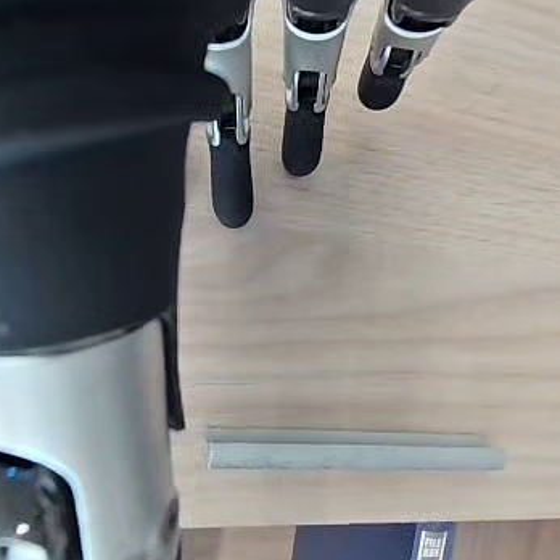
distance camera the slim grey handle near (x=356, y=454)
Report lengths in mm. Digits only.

200

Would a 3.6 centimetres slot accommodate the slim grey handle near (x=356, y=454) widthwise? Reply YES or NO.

YES

